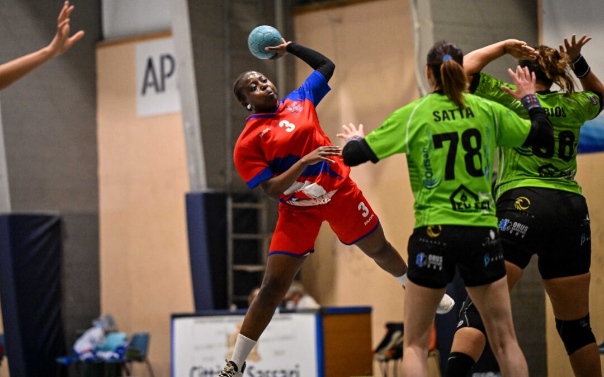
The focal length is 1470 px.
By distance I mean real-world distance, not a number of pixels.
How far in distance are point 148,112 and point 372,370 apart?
983 centimetres

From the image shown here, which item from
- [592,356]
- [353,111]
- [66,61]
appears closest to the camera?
[592,356]

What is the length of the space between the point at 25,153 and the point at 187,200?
400cm

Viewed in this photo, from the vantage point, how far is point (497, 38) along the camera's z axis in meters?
14.6

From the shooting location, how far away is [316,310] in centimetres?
1669

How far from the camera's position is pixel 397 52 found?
21.1 m

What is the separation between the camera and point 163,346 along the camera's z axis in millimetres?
25234

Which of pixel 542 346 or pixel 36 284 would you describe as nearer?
pixel 542 346

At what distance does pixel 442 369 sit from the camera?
54.6 feet

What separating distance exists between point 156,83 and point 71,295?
4.00 m

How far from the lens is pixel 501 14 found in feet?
48.2

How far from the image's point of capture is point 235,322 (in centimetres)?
1777

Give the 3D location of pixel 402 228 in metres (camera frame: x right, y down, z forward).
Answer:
(1.41, 0.56, 20.67)

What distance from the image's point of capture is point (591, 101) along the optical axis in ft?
29.6

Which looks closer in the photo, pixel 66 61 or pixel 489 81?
pixel 489 81

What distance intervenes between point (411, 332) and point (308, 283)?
52.3ft

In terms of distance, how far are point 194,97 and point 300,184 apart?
12.3m

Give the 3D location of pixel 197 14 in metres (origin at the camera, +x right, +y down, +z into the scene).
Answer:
(-1.55, -2.58, 21.78)

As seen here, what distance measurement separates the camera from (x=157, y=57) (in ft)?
84.0

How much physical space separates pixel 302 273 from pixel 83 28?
21.4 feet

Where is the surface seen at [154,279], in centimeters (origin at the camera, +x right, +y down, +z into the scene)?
(-258, 159, 2574)

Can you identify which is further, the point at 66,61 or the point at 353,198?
the point at 66,61

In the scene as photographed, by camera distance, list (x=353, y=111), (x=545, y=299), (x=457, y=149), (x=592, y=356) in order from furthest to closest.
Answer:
(x=353, y=111)
(x=545, y=299)
(x=592, y=356)
(x=457, y=149)
